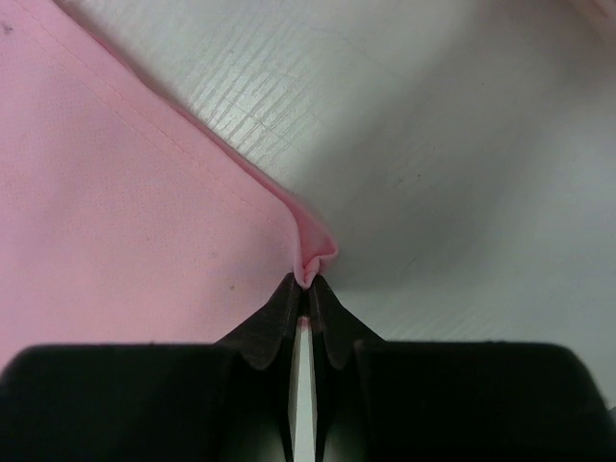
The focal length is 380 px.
- the spot at pixel (239, 196) camera distance: 13.8 centimeters.
- Distance (the spot at pixel (25, 142), the spot at pixel (277, 359)): 12.8 centimeters.
- distance the spot at pixel (197, 42) to the spot at pixel (499, 264): 13.2 centimeters.
- the spot at pixel (376, 210) observed depth: 13.8 centimeters.
- nearer the camera, the spot at pixel (499, 264) or the spot at pixel (277, 359): The spot at pixel (277, 359).
- camera range to the spot at pixel (153, 275): 15.1 centimeters.
- the spot at pixel (197, 42) distance from lens: 12.1 centimeters.
